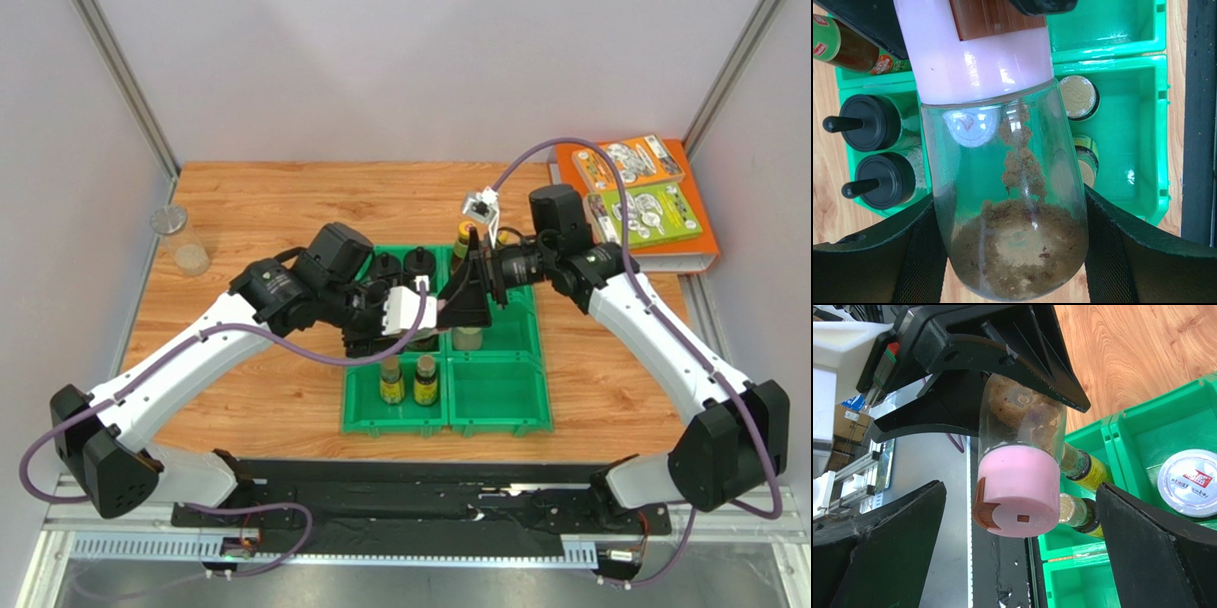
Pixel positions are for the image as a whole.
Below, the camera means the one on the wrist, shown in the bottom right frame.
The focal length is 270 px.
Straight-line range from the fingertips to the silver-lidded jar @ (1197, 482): 183 mm.
